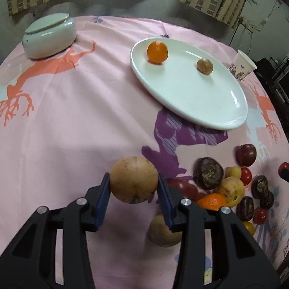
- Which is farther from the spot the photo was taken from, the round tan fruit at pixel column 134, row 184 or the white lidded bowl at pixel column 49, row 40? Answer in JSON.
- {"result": "white lidded bowl"}
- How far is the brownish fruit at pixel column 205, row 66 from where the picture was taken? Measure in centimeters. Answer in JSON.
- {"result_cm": 24.7}
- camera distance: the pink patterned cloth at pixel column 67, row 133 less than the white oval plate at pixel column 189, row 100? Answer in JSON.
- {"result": true}
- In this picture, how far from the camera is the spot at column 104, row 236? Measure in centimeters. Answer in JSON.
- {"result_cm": 12.1}
